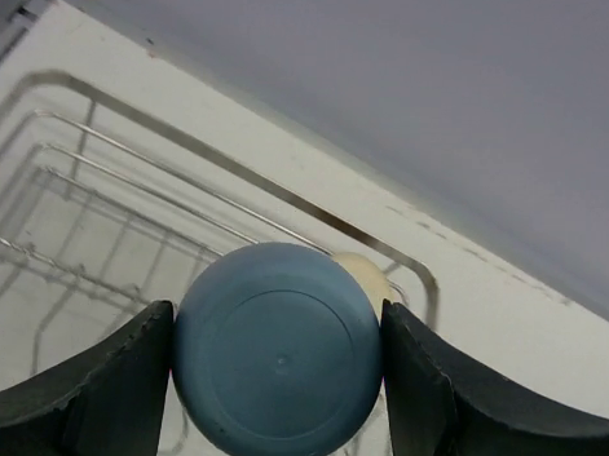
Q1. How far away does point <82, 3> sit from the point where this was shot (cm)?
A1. Approximately 47.6 centimetres.

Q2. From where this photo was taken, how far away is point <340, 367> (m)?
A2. Approximately 0.123 metres.

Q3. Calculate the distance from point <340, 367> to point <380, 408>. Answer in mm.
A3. Approximately 342 millimetres.

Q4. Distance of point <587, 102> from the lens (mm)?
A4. Approximately 443 millimetres.

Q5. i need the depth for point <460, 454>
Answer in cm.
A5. Approximately 7.1 centimetres.

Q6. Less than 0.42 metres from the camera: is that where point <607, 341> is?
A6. No.

